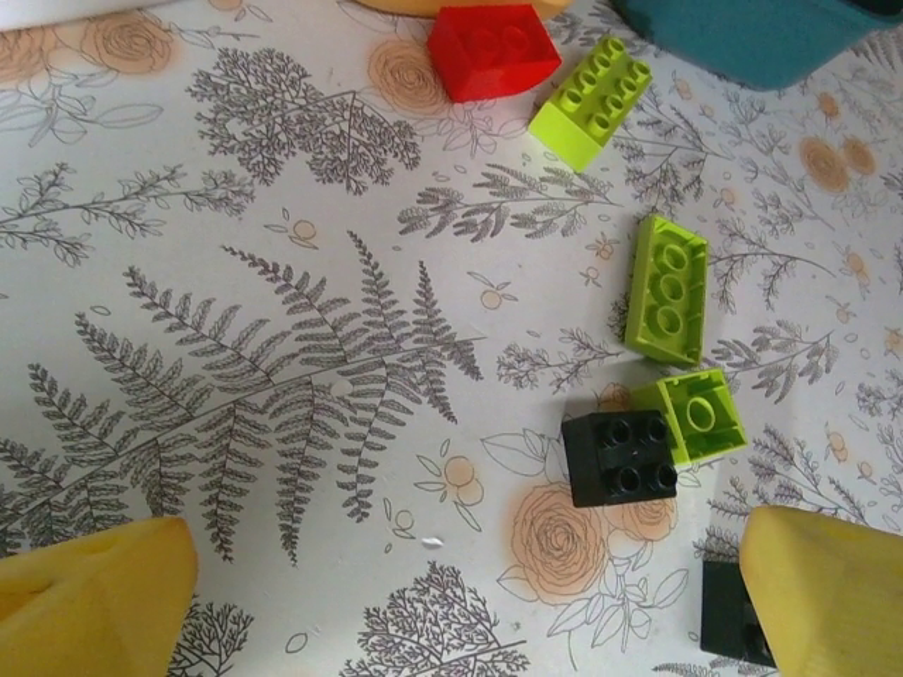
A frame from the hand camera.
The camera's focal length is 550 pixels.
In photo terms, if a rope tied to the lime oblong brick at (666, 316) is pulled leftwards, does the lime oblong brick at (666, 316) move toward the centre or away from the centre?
Toward the centre
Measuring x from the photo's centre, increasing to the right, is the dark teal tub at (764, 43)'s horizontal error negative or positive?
Positive
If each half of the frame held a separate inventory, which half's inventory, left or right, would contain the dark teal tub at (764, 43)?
Right
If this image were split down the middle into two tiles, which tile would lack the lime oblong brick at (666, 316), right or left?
Left
